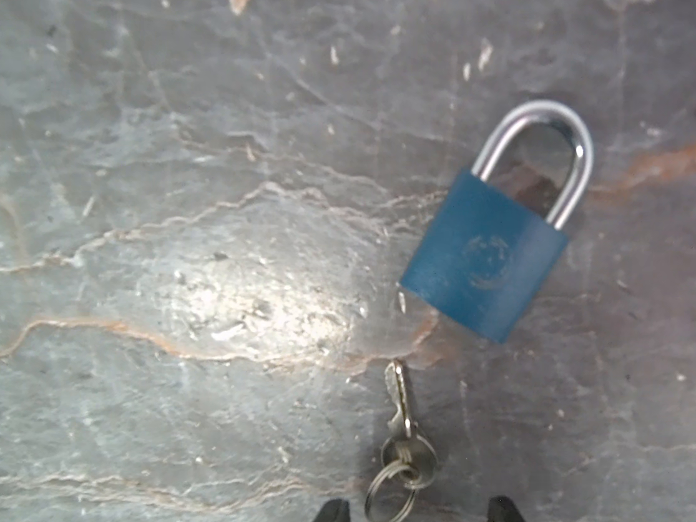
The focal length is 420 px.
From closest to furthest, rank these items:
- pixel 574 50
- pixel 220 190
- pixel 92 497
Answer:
pixel 574 50 → pixel 220 190 → pixel 92 497

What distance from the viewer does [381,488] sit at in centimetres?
10.3

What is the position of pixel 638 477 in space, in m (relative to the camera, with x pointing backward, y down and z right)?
(-0.088, 0.049, 0.070)

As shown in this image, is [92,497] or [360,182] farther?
[92,497]

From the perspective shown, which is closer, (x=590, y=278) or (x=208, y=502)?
(x=590, y=278)

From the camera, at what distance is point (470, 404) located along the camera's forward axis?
9.4 centimetres

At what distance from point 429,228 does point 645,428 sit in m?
0.068

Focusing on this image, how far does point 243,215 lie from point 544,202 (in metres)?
0.065

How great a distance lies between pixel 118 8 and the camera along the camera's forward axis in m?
0.095

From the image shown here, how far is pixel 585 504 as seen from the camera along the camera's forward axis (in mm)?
92

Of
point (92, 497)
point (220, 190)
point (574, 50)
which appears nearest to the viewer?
point (574, 50)

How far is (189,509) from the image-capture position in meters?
0.117

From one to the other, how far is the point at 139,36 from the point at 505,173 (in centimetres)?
7.8

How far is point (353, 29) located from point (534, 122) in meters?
0.039

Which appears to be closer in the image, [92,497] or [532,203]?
[532,203]

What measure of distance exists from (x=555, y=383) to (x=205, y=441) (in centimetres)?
8.8

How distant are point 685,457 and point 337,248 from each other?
0.308ft

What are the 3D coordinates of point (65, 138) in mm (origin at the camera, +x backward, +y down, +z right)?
(-103, -24, -58)

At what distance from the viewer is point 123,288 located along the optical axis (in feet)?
0.354

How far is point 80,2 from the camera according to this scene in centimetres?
9.7

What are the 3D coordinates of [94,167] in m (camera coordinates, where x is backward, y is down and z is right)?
(-0.103, -0.018, -0.053)

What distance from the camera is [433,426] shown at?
0.097 m

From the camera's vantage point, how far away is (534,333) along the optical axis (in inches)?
3.44
